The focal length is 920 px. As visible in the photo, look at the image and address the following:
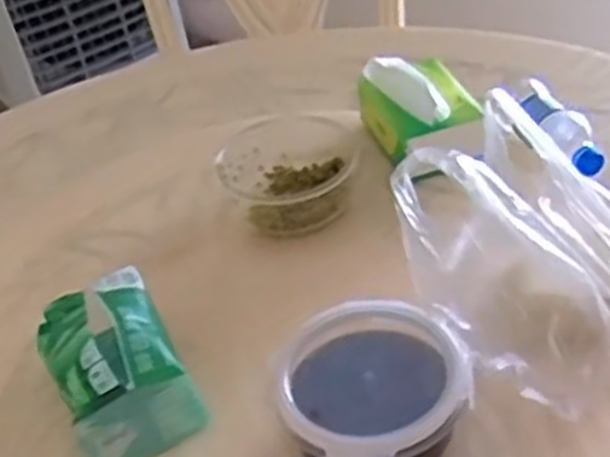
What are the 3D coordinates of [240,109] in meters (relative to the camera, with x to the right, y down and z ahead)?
(-0.086, -0.162, 1.253)

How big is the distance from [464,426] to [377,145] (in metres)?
0.39

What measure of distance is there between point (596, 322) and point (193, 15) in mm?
1993

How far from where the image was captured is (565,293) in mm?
665

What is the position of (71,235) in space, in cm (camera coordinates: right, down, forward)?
(-25.4, 0.8, 101.8)

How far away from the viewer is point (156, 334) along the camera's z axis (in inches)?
28.78

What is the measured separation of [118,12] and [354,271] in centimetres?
148.2

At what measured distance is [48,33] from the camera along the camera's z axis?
2156 millimetres

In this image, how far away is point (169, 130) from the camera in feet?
3.94

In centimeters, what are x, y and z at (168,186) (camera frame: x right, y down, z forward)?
(-15.3, -4.7, 104.4)

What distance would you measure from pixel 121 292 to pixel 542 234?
34.8 cm

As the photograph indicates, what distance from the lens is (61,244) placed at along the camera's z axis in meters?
1.01

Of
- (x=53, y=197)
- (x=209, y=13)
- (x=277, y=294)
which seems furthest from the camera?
(x=209, y=13)

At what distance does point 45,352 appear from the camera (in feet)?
2.53

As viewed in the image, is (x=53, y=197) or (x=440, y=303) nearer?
(x=440, y=303)

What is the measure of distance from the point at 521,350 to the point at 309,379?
0.16 meters

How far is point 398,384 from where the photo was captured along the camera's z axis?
68.7 centimetres

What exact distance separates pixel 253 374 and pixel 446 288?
0.18m

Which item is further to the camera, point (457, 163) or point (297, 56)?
point (297, 56)

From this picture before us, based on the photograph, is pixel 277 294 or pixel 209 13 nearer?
pixel 277 294

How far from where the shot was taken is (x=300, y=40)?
145.9 cm

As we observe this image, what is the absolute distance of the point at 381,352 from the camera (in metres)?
0.71

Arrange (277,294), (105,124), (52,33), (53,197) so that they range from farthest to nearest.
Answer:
(52,33) → (105,124) → (53,197) → (277,294)
